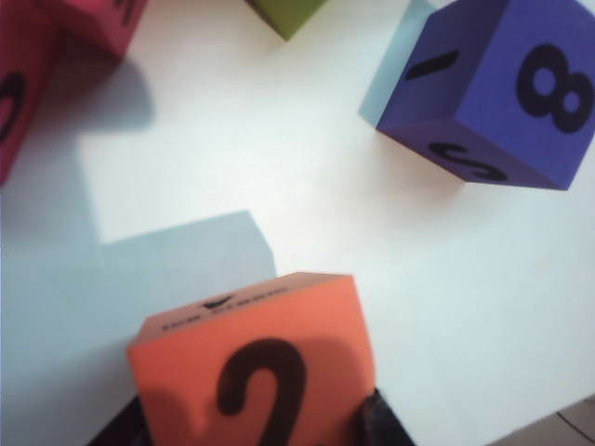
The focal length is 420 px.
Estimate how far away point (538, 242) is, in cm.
20.1
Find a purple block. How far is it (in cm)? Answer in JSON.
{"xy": [493, 98], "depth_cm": 12.4}
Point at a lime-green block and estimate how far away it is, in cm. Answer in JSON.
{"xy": [285, 16], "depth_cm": 13.7}
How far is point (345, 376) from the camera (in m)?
0.089
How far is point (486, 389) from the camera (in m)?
0.205
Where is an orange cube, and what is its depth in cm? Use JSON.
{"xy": [265, 364], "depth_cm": 8.7}
